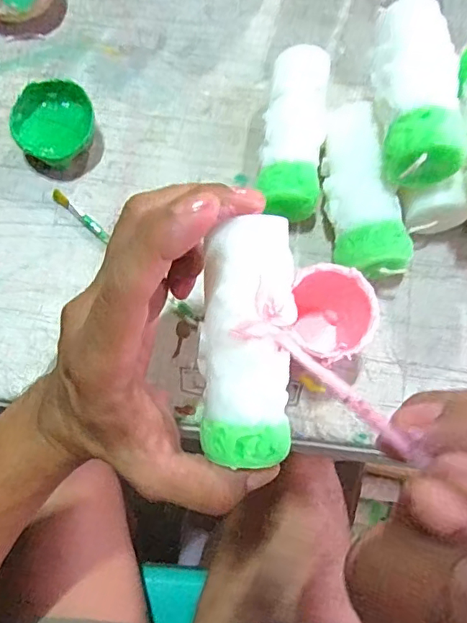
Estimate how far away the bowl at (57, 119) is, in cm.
34.5
